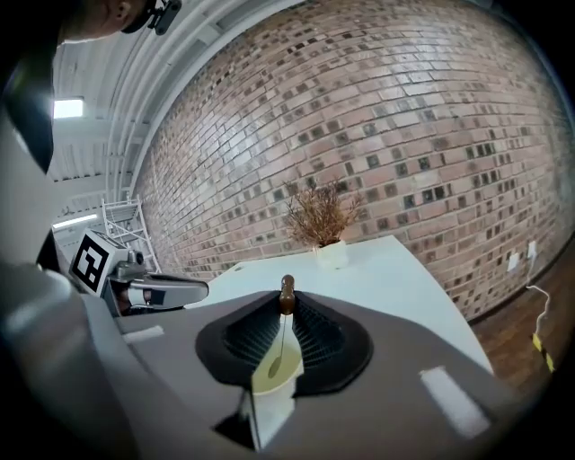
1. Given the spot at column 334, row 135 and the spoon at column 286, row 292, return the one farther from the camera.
Looks like the spot at column 334, row 135.
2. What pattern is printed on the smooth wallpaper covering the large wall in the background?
The large wall is not covered in smooth wallpaper; it is made of brick.
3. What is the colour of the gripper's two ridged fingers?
Black
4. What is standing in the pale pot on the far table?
A dried, brownish plant
